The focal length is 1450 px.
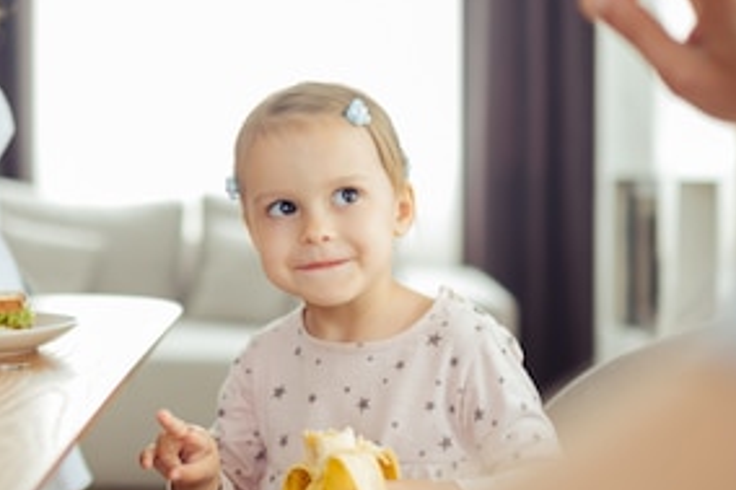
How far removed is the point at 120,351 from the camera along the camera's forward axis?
151 cm

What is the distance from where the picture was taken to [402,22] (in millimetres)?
6084

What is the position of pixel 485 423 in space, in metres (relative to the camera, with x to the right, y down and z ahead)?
(0.13, 0.19, 1.57)

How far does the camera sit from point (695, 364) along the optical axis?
12.4 inches

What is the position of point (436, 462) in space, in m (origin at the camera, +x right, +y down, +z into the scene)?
(0.07, 0.23, 1.57)

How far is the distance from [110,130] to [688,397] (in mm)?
5823

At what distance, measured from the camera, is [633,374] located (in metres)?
1.37

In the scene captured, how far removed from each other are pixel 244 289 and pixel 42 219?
0.85 m

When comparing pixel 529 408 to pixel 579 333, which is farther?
pixel 579 333

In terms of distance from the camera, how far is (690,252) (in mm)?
4719

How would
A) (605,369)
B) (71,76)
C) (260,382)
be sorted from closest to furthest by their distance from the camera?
(605,369) < (260,382) < (71,76)

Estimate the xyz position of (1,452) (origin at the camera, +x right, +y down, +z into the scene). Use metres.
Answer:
(-0.24, 0.14, 0.97)

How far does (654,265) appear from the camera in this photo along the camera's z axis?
206 inches

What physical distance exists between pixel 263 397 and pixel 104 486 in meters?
2.87

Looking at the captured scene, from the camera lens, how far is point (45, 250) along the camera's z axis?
527cm

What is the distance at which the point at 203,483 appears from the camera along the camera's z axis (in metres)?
1.54

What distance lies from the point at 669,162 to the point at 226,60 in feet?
6.54

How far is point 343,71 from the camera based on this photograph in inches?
238

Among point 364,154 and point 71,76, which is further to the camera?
point 71,76

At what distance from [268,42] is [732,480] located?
19.1ft

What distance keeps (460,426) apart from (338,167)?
0.33 meters

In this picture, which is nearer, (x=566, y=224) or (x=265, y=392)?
(x=265, y=392)

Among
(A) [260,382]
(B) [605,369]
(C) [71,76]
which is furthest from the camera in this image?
(C) [71,76]
